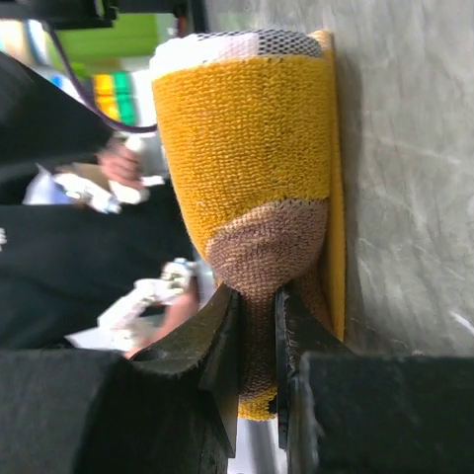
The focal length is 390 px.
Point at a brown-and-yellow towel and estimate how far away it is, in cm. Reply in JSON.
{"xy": [244, 99], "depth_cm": 10.4}
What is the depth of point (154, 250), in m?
0.940
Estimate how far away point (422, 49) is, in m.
0.085
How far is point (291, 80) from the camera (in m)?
0.106
